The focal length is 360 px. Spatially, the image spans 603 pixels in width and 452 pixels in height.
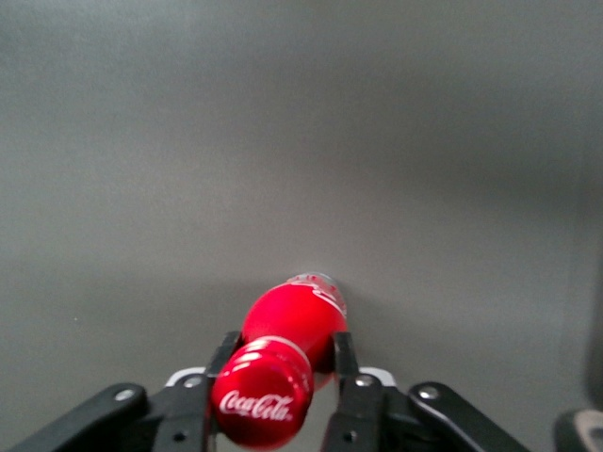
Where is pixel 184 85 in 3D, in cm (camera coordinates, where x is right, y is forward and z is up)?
(-10.0, 29.6, 11.6)

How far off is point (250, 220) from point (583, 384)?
27.6 cm

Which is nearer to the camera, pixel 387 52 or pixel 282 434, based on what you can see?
pixel 282 434

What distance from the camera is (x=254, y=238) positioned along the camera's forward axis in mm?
285

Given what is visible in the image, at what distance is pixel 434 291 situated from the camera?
275mm

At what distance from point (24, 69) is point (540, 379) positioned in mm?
483

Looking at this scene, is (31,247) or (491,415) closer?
(491,415)

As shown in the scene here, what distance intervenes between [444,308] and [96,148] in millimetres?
306

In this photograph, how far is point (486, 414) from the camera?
0.875 ft

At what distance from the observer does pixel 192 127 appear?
294mm

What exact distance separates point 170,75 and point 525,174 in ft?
0.962

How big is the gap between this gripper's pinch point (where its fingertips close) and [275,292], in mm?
25

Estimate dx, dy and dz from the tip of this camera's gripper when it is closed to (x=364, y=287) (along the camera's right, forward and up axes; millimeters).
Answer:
(54, 123, 6)

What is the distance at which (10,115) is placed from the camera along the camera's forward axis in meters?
0.304

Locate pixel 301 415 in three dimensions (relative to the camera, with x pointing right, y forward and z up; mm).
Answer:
(-1, 107, -56)

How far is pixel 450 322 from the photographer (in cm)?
27.3

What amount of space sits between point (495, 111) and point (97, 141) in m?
0.320

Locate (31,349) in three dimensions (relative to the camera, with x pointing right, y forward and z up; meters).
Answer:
(-0.222, 0.292, -0.100)

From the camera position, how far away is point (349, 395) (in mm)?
101

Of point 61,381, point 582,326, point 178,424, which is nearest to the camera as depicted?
point 178,424

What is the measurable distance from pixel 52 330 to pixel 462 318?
32.4cm

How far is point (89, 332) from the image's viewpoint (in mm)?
289

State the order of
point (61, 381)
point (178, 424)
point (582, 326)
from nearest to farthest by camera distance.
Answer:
point (178, 424) → point (582, 326) → point (61, 381)

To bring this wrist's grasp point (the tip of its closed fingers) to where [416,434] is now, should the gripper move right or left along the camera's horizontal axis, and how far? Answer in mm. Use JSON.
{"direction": "right", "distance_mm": 38}

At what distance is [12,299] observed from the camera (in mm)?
295

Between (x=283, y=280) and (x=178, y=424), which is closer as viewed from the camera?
(x=178, y=424)

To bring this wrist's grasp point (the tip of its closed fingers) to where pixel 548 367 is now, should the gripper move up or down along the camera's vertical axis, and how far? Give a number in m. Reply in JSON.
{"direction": "down", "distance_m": 0.051}
